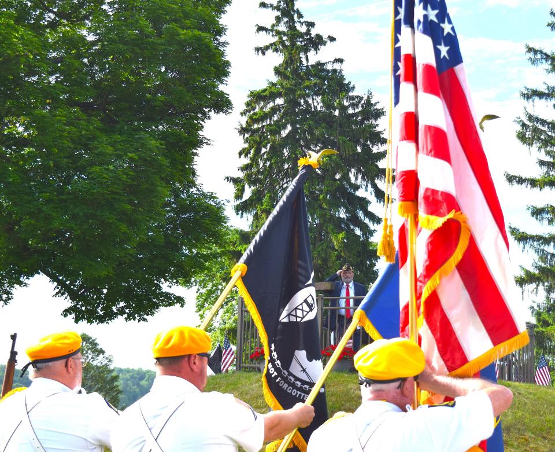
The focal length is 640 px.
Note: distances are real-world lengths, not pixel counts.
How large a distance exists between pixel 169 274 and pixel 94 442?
17436 millimetres

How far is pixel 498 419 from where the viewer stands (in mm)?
3670

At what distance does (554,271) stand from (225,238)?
15.7 meters

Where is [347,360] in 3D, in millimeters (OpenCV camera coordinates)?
(1370, 2649, 12492)

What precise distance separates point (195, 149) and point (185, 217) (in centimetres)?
283

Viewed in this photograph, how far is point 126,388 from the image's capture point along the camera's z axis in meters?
74.4

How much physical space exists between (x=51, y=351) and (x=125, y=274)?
15939 mm

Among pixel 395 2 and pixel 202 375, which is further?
pixel 395 2

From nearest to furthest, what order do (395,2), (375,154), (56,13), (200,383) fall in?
1. (200,383)
2. (395,2)
3. (56,13)
4. (375,154)

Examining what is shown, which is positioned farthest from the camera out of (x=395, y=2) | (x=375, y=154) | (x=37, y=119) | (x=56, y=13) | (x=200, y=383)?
(x=375, y=154)

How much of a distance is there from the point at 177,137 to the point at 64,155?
13.0 feet

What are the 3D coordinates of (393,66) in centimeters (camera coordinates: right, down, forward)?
(87, -120, 476)

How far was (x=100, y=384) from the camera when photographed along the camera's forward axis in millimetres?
33562

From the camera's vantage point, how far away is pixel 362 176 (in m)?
30.9

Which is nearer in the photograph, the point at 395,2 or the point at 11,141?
the point at 395,2

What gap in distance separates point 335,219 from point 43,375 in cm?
2601

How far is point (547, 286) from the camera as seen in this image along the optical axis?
28.9m

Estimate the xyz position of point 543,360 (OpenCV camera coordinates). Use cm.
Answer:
(838, 425, 2005)

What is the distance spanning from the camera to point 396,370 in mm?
2777

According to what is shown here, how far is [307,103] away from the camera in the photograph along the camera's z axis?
3069 cm

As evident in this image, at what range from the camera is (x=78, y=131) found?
17844 millimetres

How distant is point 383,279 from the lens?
197 inches
